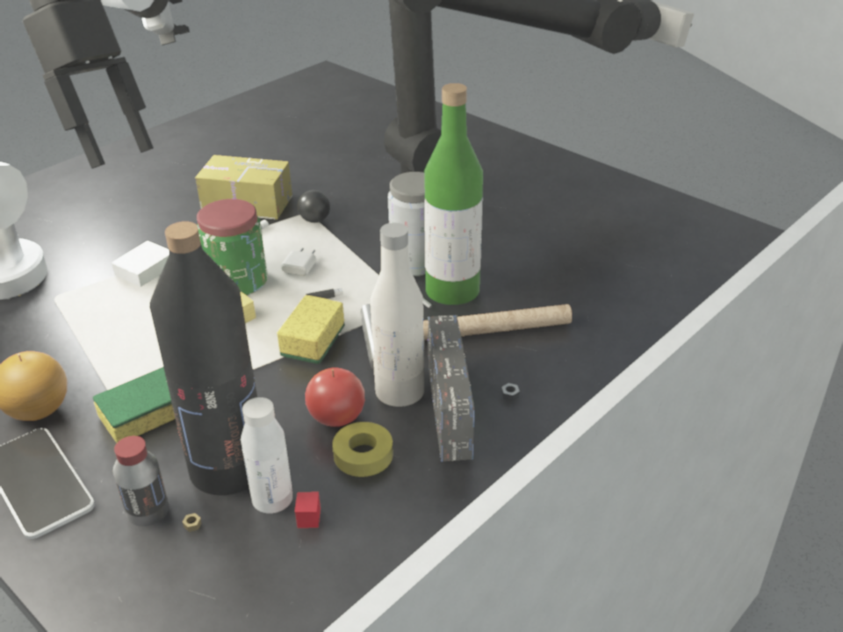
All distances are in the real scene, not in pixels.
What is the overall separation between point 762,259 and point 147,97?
129.30 inches

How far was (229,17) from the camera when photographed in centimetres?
457.4

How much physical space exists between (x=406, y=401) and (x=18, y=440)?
451mm

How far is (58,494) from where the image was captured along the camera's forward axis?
0.997m

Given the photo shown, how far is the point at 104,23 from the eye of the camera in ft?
3.185

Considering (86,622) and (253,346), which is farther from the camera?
(253,346)

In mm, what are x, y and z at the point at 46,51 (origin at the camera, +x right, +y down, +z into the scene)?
(-383, -270, 942)

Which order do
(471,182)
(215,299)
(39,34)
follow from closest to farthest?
(215,299) → (39,34) → (471,182)

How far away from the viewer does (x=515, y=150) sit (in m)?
1.648

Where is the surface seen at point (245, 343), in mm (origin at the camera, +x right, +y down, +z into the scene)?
(-177, 28, 925)

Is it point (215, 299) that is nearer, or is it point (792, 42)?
point (215, 299)

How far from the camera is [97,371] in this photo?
1171mm

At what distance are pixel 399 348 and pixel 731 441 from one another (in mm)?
467

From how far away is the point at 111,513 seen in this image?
0.985 meters

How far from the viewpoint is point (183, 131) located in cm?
172.9

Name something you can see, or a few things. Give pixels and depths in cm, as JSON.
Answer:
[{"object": "bottle", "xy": [265, 457], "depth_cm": 93.4}]

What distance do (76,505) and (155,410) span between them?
14.1 cm

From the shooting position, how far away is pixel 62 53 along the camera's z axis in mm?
934
